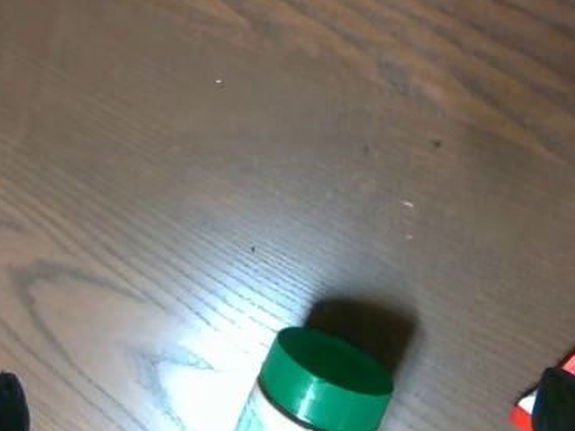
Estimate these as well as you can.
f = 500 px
[request] Relative to the camera, is the surface at (x=519, y=334) nearer than the surface at (x=107, y=110)?
1: Yes
2: No
[reply] 1
[request] Give the 3D distance separating the surface at (x=397, y=360) and the surface at (x=107, y=110).
1: 16 in
2: 9 in
3: 5 in
[reply] 2
[request] For this image, determine the depth of the surface at (x=561, y=268).
1: 10 in
2: 18 in
[reply] 1
[request] Compute the depth of the surface at (x=397, y=360) in camera coordinates.
1: 6 in
2: 11 in
[reply] 2
[request] Measure the straight-line distance from the surface at (x=364, y=230) to the surface at (x=550, y=82).
1: 5 in
2: 10 in
3: 21 in
4: 43 in
[reply] 1
[request] Estimate the camera's range to the surface at (x=550, y=82).
1: 10 in
2: 15 in
[reply] 1
